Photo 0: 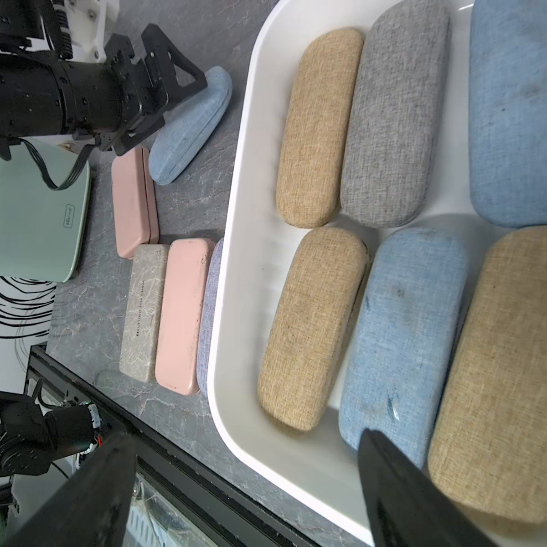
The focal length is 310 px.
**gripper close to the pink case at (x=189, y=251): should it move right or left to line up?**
Left.

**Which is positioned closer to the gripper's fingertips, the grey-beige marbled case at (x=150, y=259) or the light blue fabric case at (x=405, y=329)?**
The light blue fabric case.

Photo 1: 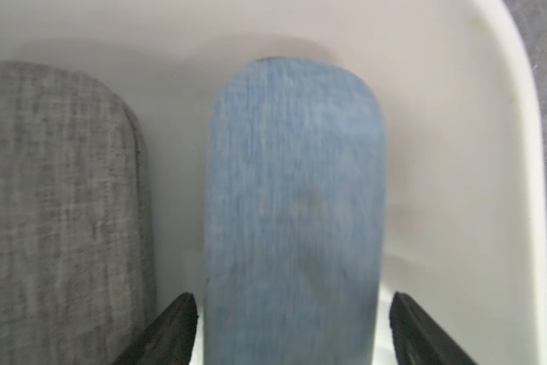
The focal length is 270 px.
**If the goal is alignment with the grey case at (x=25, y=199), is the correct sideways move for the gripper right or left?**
Left.

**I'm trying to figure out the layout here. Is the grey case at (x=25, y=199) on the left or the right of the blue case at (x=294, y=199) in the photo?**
Left.

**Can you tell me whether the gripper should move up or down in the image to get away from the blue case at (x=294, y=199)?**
Down.

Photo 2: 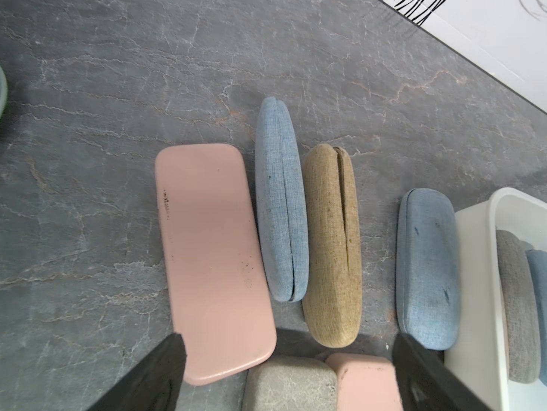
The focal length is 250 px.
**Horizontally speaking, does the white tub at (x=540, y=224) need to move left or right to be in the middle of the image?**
Left.

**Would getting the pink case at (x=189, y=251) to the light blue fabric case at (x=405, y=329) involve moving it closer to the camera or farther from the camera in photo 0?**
Closer.

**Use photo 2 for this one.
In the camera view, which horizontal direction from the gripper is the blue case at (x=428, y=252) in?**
Right.

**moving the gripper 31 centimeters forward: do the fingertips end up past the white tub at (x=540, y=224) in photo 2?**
Yes.

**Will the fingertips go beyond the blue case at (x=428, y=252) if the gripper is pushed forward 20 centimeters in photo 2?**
Yes.

